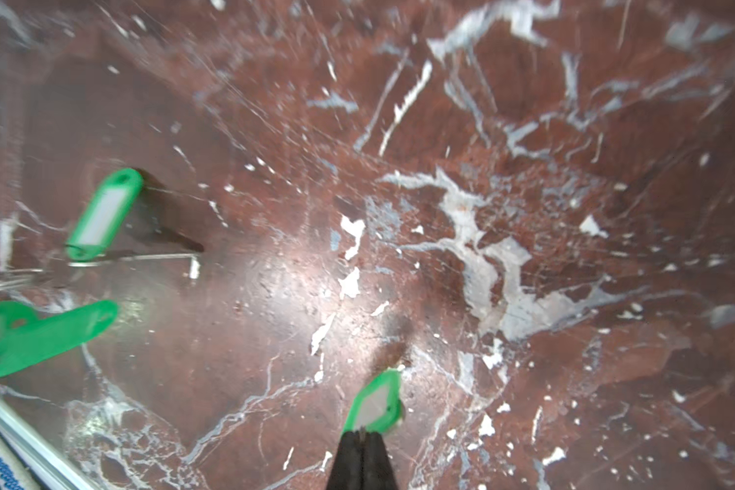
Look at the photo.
Q: Imagine looking back at the camera from the far side of the scene. Would the green key tag at (374,410) be on your left or right compared to the light green plastic-headed key at (101,220)?
A: left
Q: Which sits closer to the frame's left border: the green key tag at (374,410) or the light green plastic-headed key at (101,220)?
A: the light green plastic-headed key
Q: Which is nearer to bumping into the bottom border of the picture: the light green plastic-headed key at (101,220) or the green key tag at (374,410)?
A: the green key tag
Q: If y coordinates were measured upward from the bottom edge of the photo, which of the light green plastic-headed key at (101,220) or the green key tag at (374,410) would have the smaller y?
A: the green key tag
